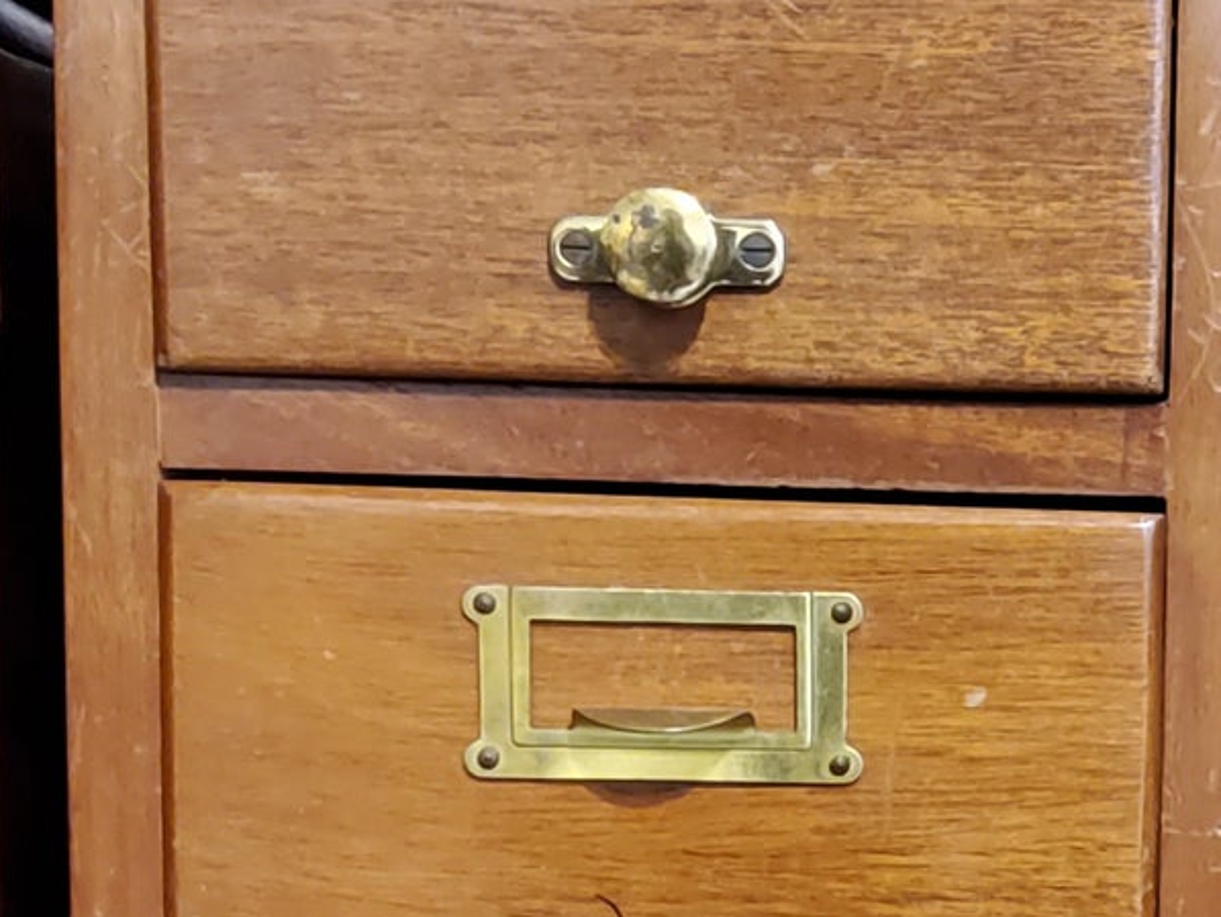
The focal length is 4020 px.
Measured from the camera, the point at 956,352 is 0.733 meters away.
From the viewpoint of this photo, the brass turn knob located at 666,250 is 0.719 meters away.
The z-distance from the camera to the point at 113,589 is 0.733 meters.
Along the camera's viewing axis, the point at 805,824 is 0.740 meters out.
